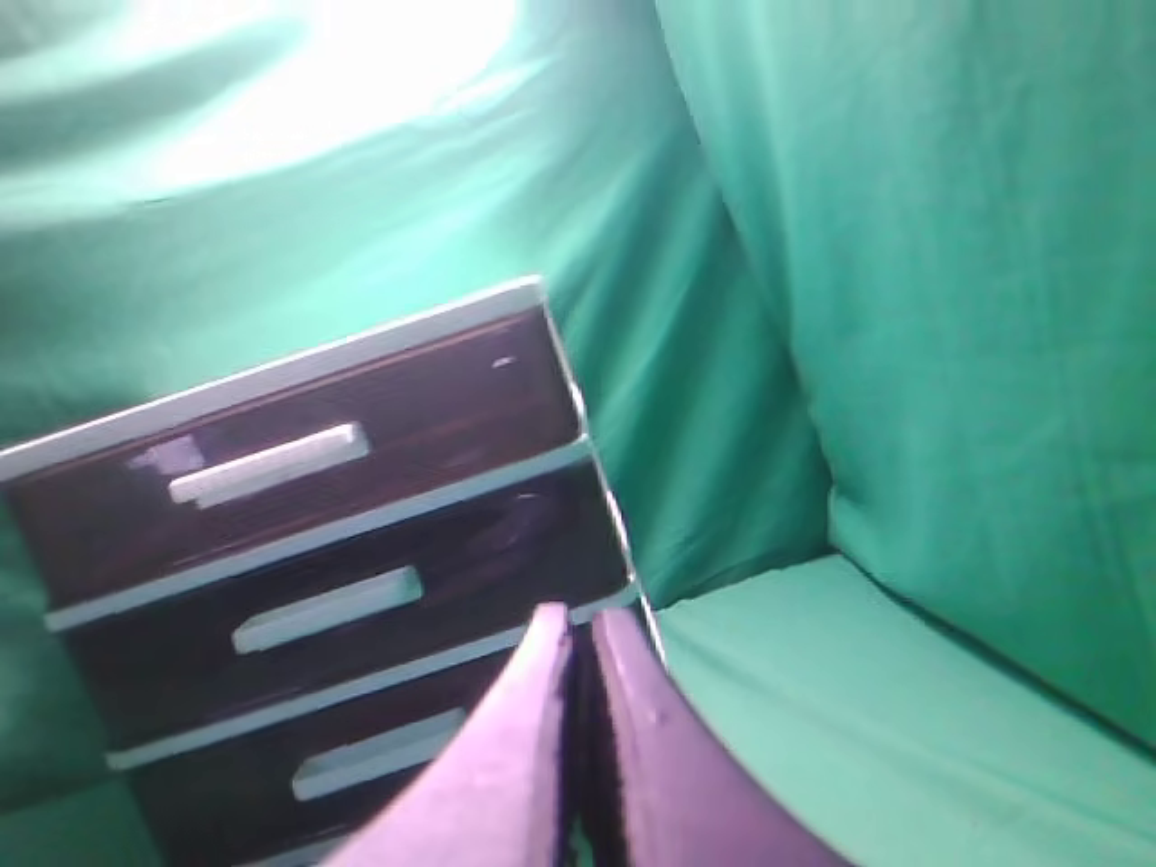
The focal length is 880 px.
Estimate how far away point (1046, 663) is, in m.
0.46
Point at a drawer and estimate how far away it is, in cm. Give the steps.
Pixel: (394, 595)
Opposite edges: (93, 696), (617, 525)
Size in the image = √((617 - 93)² + (696 - 525)²) = 551 px
True size ≈ 31.8 cm
Depth = focal length × true size / size in the image = 880 × 31.8 / 551 = 50.8 cm
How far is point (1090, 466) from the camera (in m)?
0.38
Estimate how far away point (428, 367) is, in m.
0.48
